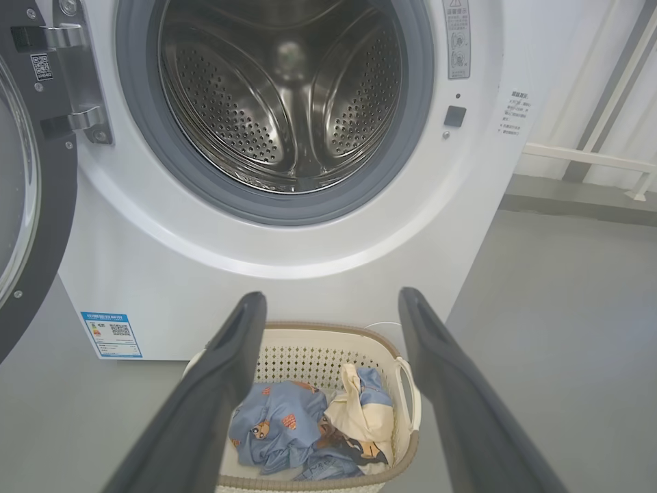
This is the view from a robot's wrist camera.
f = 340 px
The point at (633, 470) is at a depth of 0.509 m.
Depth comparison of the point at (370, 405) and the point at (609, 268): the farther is the point at (609, 268).
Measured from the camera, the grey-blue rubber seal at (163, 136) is 0.373 m away.
